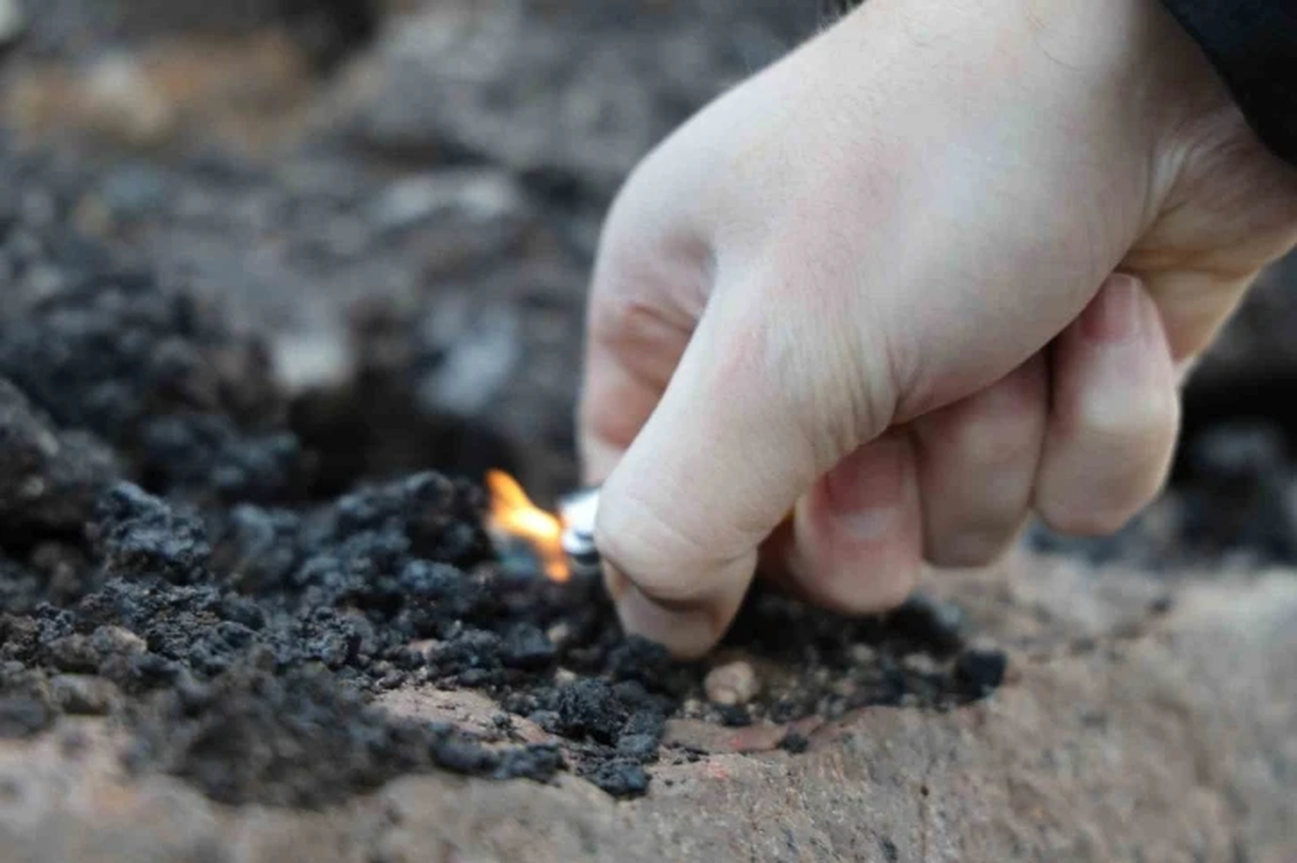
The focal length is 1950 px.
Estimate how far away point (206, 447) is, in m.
0.37
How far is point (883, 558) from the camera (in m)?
0.32
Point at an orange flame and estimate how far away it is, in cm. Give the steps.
Location: (527, 522)
Endpoints: (486, 474), (567, 579)
Size in the image = √((567 − 486)² + (579 − 474)²) = 133 px
Physical size ≈ 2.3 cm
Distance from the camera = focal length × physical size ÷ size in the image = 1950 × 2.3 ÷ 133 = 33.7 cm
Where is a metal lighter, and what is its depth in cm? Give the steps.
Location: (581, 531)
Endpoints: (579, 492), (583, 574)
Size in the image = √((583 − 579)² + (574 − 492)²) = 82 px
Physical size ≈ 1.4 cm
Distance from the camera = focal length × physical size ÷ size in the image = 1950 × 1.4 ÷ 82 = 33.3 cm
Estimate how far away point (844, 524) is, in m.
0.32
